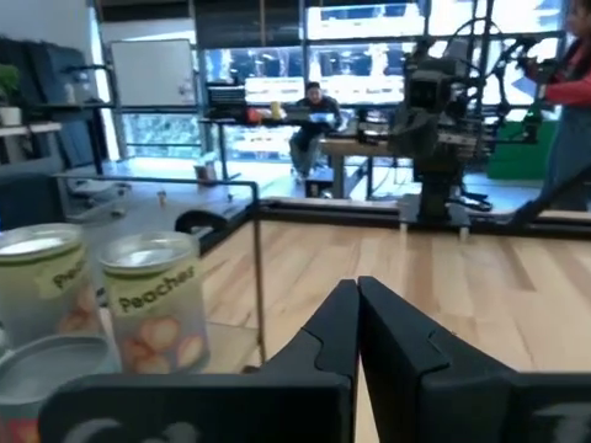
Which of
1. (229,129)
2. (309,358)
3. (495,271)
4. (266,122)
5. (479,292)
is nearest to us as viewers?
(309,358)

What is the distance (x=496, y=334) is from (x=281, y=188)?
11.204 feet

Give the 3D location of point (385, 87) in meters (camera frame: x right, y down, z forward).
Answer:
(0.865, -1.269, 3.756)

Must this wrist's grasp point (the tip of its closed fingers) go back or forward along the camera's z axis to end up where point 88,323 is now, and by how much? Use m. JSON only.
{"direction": "forward", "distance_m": 0.200}

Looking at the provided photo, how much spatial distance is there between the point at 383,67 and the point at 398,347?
13.164 ft

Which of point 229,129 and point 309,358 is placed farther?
point 229,129

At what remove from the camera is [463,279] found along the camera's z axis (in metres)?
0.54

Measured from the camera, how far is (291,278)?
0.56 m

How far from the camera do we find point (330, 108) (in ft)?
12.00

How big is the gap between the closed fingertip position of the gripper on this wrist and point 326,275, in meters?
0.46

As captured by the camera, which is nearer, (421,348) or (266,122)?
(421,348)

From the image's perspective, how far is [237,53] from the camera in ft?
13.30

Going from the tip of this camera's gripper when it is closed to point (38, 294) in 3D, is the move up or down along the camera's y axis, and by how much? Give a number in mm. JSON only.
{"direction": "down", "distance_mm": 30}

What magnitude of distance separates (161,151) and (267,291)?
14.178 feet

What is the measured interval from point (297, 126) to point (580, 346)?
3.54 m

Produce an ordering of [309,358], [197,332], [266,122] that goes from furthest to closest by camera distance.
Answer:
1. [266,122]
2. [197,332]
3. [309,358]

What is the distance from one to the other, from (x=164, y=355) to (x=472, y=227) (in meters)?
0.59

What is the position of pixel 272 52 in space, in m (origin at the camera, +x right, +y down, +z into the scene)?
(-0.219, -1.668, 3.956)

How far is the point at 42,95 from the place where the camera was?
12.275ft

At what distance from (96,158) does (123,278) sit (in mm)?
4365

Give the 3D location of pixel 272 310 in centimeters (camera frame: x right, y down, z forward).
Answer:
(-2.7, 10.7, 47.9)

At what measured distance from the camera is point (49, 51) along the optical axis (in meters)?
3.69

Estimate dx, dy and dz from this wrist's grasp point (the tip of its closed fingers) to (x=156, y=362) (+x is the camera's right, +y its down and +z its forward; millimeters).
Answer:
(-113, 79, 174)

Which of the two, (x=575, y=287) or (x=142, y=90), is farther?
(x=142, y=90)

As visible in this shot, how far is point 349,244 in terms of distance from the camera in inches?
26.51

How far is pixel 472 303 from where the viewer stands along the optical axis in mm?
477

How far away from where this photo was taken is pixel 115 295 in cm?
26.8
